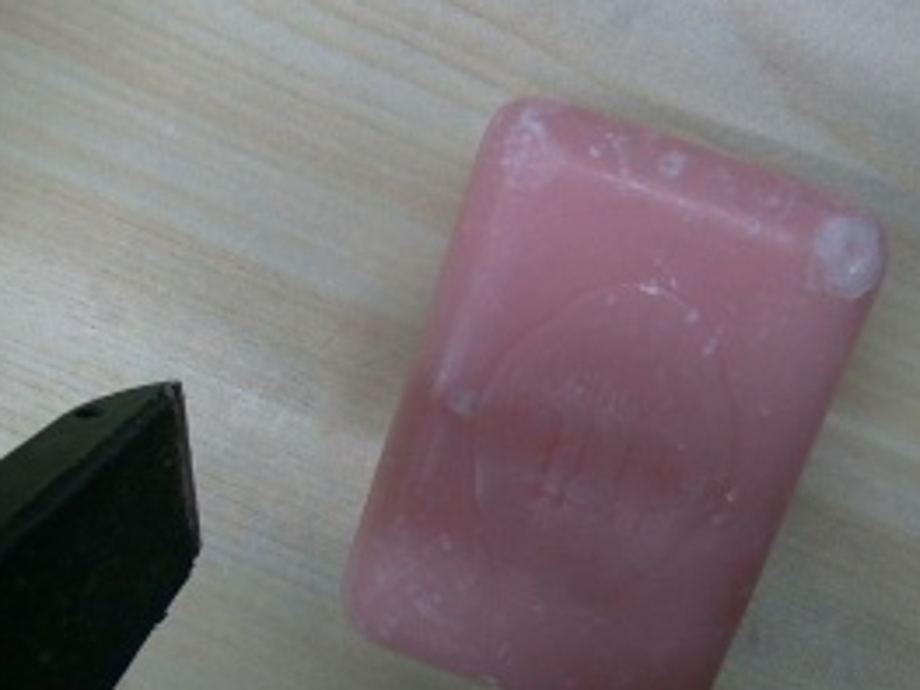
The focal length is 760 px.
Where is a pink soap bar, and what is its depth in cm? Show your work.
Pixel: (659, 281)
Edge pixels: (508, 688), (704, 148)
Span in pixels = sqrt((704 - 508)^2 + (688 - 148)^2) = 574 px
Actual span ≈ 7.4 cm
Distance from the camera = focal length * actual span / span in pixels = 760 * 7.4 / 574 = 9.8 cm
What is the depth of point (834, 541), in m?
0.124
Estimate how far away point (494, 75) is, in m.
0.117
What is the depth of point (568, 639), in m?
0.099
